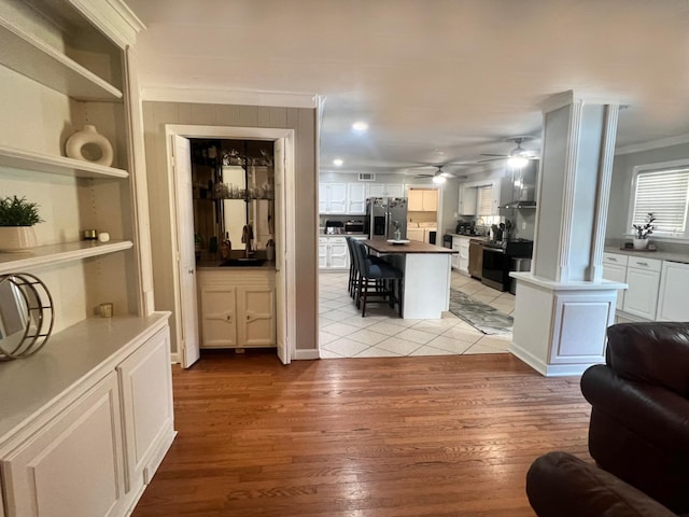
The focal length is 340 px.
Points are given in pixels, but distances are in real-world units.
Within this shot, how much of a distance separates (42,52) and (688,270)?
18.9 ft

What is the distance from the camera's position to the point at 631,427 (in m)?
1.69

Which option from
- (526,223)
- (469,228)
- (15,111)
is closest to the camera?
(15,111)

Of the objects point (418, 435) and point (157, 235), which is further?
point (157, 235)

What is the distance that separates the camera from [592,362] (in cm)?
315

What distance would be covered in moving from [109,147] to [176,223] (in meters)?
1.22

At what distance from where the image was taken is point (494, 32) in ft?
6.35

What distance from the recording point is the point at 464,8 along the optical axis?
67.2 inches

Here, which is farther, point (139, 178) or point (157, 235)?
point (157, 235)

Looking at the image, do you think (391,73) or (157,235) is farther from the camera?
(157,235)

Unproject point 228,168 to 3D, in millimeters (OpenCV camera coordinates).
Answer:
(-1299, -1009, 3854)

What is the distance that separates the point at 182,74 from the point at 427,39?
6.02ft

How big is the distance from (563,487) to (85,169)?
6.88 feet

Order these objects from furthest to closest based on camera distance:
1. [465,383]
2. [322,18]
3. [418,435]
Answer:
[465,383] > [418,435] > [322,18]

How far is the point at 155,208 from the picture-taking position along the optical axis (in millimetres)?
3059

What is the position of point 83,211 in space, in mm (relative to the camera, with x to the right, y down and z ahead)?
(-1455, -261, 1914)

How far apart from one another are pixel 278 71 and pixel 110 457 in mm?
2515

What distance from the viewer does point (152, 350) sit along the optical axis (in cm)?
185

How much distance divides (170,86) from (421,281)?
11.7 ft

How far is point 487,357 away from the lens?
352cm

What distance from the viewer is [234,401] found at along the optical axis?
8.64ft

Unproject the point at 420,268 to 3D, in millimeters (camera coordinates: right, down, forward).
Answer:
(1032, 139, 4668)

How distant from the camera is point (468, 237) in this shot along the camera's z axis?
7.69 metres
